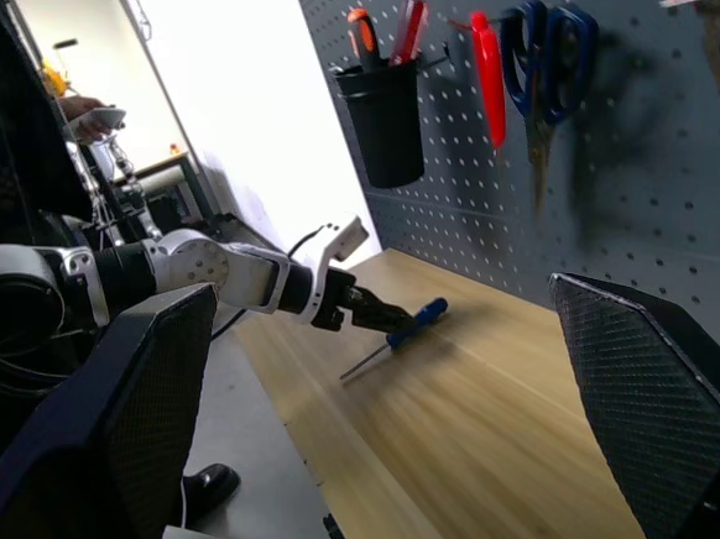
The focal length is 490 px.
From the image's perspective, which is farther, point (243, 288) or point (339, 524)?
point (243, 288)

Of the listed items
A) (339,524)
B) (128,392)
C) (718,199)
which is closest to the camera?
(128,392)

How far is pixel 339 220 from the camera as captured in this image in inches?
19.73

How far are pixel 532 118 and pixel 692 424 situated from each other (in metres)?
0.34

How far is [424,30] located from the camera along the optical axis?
466 millimetres

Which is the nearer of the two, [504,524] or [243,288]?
[504,524]

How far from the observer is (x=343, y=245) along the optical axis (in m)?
0.50

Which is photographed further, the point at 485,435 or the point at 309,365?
the point at 309,365

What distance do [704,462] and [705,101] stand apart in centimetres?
29.5

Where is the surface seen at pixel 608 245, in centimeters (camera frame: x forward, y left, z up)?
(39.6, -19.9, 2.0)

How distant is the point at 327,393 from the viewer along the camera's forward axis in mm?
531

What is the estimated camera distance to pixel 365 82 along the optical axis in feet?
1.49

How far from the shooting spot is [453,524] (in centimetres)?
34.2

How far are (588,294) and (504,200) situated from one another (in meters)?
0.42

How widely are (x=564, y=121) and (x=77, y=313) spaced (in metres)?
0.41

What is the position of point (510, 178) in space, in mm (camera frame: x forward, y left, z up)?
(461, -141, 86)

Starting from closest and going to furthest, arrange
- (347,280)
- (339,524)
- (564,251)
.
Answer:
(339,524), (564,251), (347,280)

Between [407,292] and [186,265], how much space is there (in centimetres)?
32.9

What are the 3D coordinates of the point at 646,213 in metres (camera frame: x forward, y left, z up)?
(0.351, -0.204, 0.040)

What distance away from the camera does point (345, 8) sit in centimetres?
57.9

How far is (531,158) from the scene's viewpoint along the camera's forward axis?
1.275 ft

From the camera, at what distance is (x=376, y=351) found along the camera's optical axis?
561 millimetres

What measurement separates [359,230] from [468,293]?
0.18 metres
